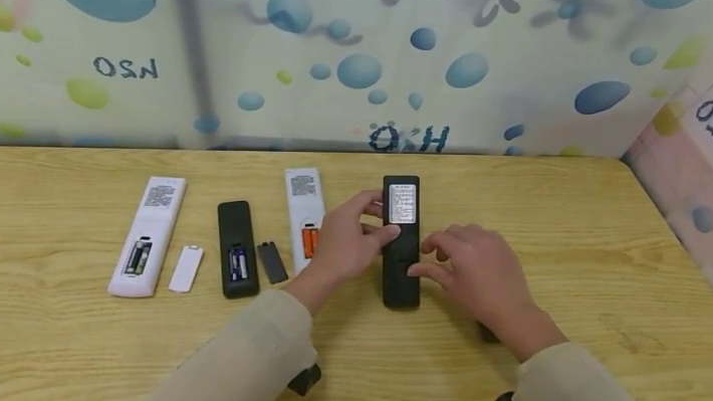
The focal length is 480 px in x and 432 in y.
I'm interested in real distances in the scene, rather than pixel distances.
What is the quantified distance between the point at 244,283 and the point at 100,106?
0.33 metres

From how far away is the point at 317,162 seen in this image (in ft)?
2.30

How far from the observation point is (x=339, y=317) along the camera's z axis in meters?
0.56

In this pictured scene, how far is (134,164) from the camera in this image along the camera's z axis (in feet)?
2.14

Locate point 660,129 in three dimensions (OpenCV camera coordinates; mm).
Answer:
(447, -118, 727)

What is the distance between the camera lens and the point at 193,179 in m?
0.65

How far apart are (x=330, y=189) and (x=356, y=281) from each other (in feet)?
0.49

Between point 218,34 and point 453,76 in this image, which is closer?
point 218,34

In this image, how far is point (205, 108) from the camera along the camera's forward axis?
627mm

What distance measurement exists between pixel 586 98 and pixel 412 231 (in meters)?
0.31

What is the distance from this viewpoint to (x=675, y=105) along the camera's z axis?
692mm

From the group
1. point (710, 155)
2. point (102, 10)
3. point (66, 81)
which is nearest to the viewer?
point (102, 10)

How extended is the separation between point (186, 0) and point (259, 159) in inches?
10.64

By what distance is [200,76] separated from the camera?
0.59 m

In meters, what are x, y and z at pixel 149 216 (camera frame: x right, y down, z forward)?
(-0.257, 0.022, 0.585)

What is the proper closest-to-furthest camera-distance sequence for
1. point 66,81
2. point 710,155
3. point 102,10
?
point 102,10, point 66,81, point 710,155

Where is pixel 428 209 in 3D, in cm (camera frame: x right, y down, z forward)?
(10.1, 1.2, 68.6)

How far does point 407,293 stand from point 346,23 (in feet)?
1.19

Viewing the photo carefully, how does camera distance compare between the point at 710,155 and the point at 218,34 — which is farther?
the point at 710,155

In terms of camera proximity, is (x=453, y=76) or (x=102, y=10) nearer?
(x=102, y=10)

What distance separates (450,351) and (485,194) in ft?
0.85

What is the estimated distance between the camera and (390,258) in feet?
1.85

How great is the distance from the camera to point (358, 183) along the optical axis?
2.246 feet
